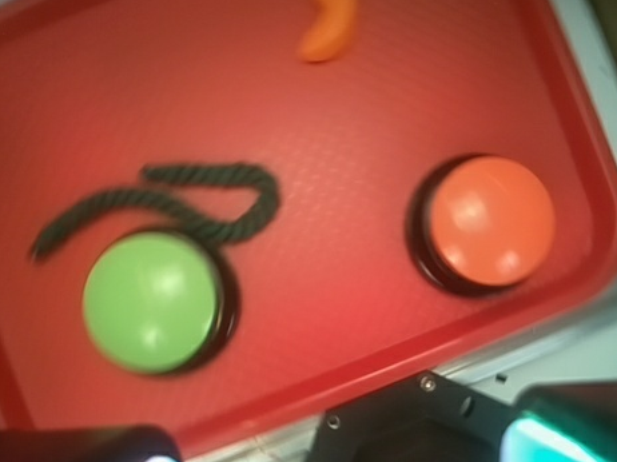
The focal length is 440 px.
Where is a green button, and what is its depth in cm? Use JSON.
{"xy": [151, 290], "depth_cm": 22.4}
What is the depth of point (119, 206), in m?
0.259
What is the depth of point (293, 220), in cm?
26.8
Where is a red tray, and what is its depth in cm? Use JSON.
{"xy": [110, 71], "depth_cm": 26.0}
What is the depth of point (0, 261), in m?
0.255
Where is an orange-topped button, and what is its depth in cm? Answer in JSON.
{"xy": [484, 218], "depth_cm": 24.0}
